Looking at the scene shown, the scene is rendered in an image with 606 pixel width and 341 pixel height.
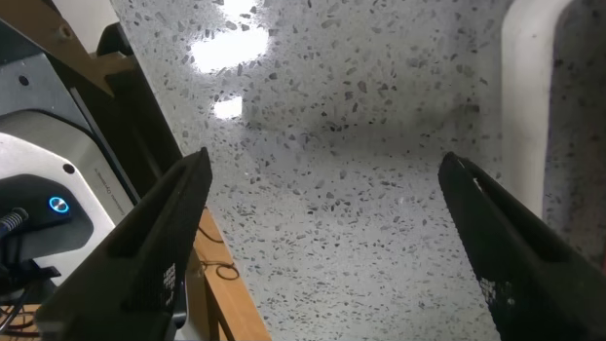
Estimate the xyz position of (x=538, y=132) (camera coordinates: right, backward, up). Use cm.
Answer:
(10.1, -13.5, 1.6)

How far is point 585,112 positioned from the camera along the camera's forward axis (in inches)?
5.09

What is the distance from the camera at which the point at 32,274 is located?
26.5cm

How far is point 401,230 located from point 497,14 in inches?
4.14

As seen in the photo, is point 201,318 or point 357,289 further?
point 201,318

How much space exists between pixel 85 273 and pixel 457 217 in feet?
0.374

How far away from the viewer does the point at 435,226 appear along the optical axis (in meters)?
0.165

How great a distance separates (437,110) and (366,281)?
10.8 centimetres

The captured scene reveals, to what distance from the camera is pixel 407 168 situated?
0.151 metres

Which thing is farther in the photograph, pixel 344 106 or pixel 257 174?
pixel 257 174

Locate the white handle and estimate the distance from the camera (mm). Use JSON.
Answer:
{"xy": [525, 84], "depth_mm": 127}

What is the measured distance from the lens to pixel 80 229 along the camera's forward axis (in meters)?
0.247

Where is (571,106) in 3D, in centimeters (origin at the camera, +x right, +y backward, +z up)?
(10.9, -12.9, 2.6)

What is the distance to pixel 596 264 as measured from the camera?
16.4 cm

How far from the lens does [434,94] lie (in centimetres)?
13.3

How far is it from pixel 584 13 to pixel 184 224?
157 millimetres

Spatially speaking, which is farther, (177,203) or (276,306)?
(276,306)

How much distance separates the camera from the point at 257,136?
0.153m
